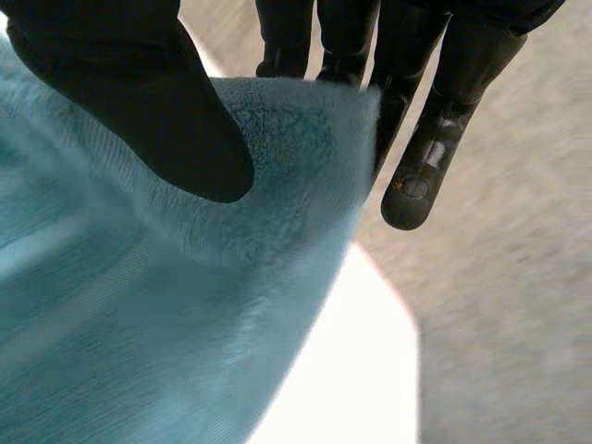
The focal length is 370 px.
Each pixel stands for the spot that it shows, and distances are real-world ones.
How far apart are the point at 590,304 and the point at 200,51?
0.786m

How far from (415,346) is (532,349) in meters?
0.213

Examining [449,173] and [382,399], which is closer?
[382,399]

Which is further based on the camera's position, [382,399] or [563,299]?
[563,299]

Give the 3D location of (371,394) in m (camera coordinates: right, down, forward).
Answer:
(0.087, 0.195, 0.402)

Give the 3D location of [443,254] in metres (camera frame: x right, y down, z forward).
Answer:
(0.262, 0.062, 0.631)

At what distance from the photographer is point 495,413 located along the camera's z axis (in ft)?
2.204

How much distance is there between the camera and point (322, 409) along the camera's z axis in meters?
0.323

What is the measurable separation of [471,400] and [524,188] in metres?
0.407

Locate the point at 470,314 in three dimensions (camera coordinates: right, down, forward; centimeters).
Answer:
(31.5, 17.0, 64.2)

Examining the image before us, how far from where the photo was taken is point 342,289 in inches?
19.78

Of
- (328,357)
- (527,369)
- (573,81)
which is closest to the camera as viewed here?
(328,357)

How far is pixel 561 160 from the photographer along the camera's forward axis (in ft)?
1.777

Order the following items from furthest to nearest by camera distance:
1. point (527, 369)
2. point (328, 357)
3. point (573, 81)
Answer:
point (527, 369) > point (573, 81) > point (328, 357)

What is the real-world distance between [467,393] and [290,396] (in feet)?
1.751

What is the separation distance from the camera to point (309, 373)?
1.108ft

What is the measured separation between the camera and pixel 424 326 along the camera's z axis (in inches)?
26.51

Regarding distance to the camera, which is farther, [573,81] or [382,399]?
[573,81]

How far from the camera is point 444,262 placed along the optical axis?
0.634 meters

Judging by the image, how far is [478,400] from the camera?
67.5 centimetres

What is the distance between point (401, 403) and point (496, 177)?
0.373 m

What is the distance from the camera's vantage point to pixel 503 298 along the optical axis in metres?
0.617

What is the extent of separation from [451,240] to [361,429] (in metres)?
0.379
